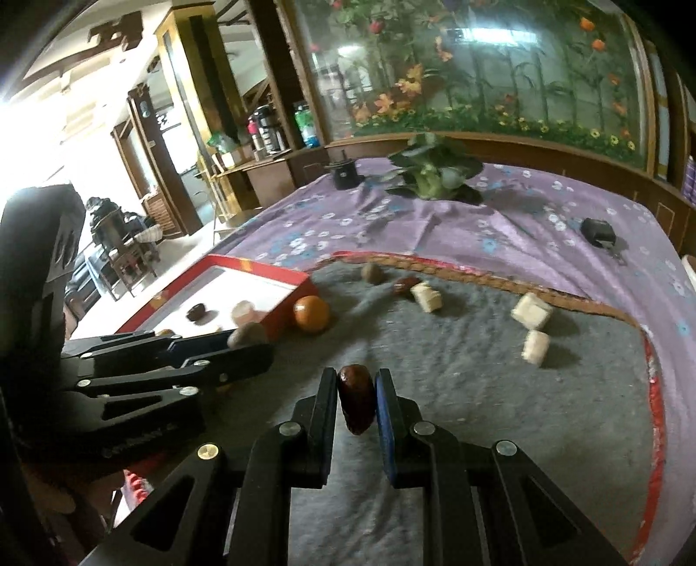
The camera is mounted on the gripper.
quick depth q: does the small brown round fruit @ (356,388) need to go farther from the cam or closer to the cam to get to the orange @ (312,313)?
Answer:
Farther
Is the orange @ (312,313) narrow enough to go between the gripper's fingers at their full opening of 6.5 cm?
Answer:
Yes
